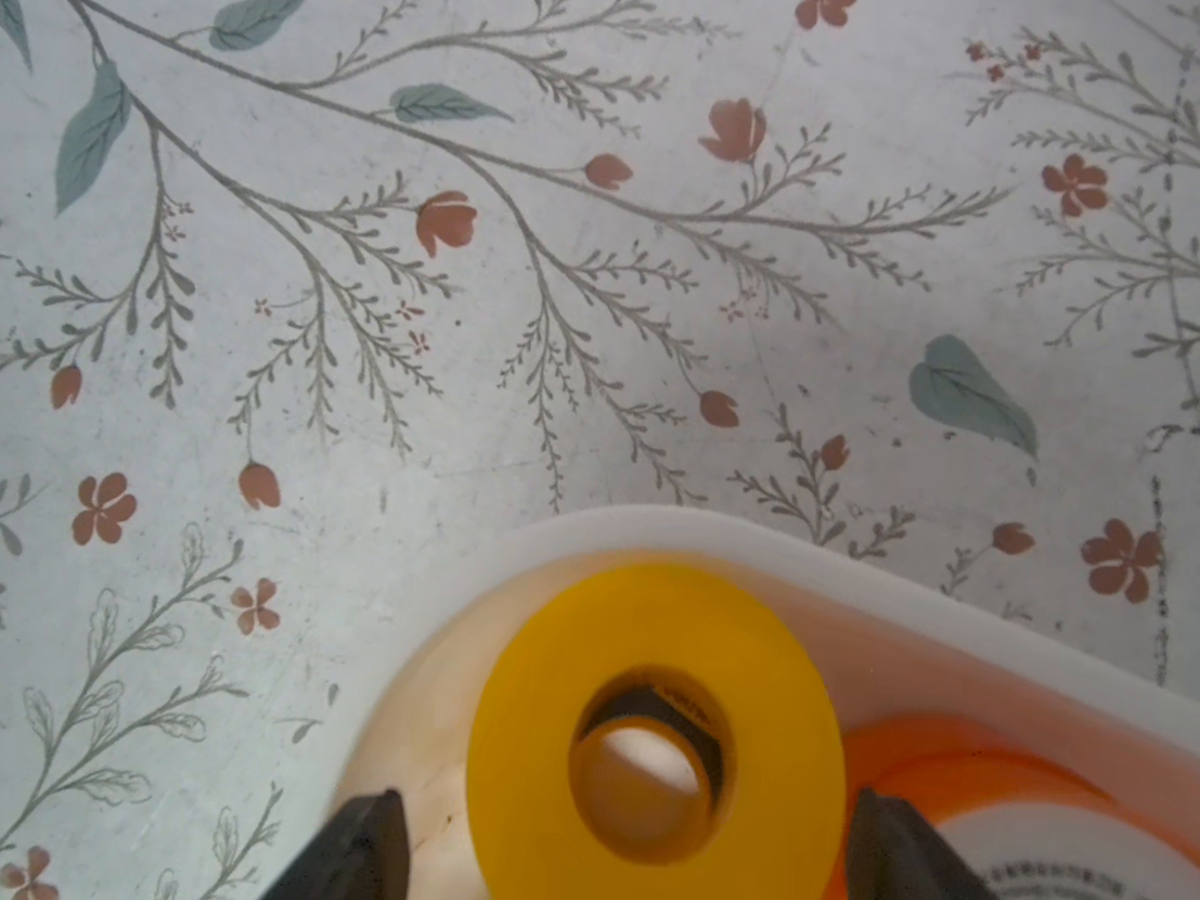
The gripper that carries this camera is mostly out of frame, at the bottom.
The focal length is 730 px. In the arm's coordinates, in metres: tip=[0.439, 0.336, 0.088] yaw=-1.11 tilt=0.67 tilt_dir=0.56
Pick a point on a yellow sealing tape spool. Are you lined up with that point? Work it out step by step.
Yellow sealing tape spool: at (680, 643)
Spot straight below the gripper: (648, 736)
Offset right in the image ~ 0.007 m
Offset up in the image ~ 0.022 m
Image right, in the arm's axes = (cos(yaw), sin(yaw)) = (cos(-1.11), sin(-1.11)) = (0.445, -0.896)
Image up, in the arm's axes = (-sin(yaw), cos(yaw)) = (0.896, 0.445)
Move = offset right * image right + offset up * image up = 0.007 * (0.445, -0.896) + 0.022 * (0.896, 0.445) = (0.023, 0.004) m
New position = tip + move = (0.439, 0.336) + (0.023, 0.004) = (0.462, 0.340) m
Length of the move = sqrt(0.023**2 + 0.004**2) = 0.023 m
Lined up (within 0.02 m)? 0.023 >= 0.02, so no
